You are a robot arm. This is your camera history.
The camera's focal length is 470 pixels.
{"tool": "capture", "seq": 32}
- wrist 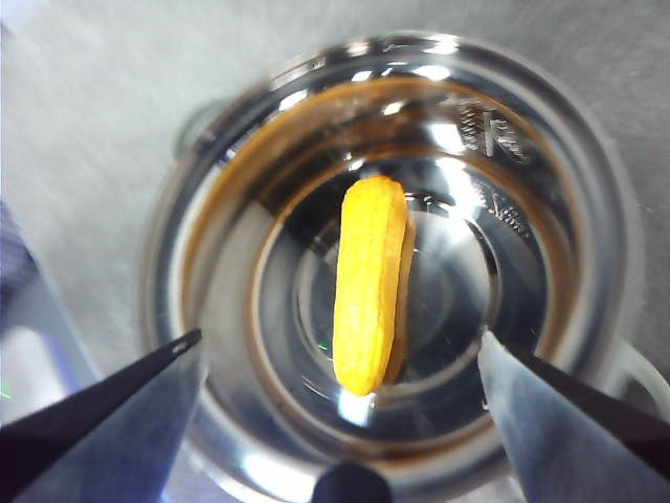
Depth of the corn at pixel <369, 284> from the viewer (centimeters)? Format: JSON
{"value_cm": 26.5}
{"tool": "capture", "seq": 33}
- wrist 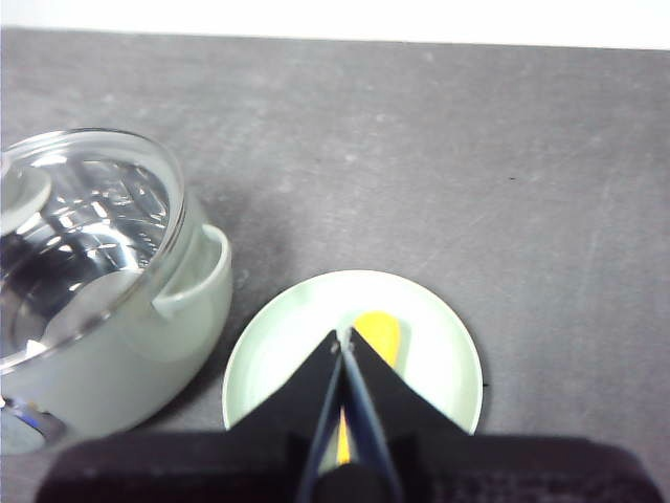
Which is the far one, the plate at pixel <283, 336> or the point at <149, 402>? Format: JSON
{"value": "plate at pixel <283, 336>"}
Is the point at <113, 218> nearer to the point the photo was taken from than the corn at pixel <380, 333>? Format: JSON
{"value": false}
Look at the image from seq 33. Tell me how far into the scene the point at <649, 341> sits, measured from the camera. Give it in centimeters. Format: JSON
{"value_cm": 38.4}
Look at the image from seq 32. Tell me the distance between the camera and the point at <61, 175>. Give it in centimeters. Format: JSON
{"value_cm": 51.0}
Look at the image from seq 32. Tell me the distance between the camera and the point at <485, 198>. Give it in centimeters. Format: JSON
{"value_cm": 30.5}
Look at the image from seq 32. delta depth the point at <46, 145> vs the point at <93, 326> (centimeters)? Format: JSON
{"value_cm": 11.2}
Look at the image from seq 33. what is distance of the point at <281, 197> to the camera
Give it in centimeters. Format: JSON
{"value_cm": 54.5}
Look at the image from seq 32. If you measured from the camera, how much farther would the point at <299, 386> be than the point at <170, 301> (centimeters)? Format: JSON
{"value_cm": 5.0}
